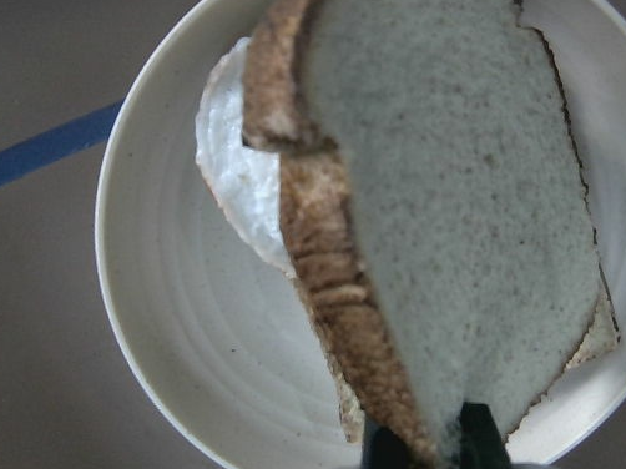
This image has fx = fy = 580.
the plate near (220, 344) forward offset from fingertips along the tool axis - 5.1 cm.
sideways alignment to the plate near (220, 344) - Left by 7.1 cm.
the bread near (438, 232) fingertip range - 6.1 cm.
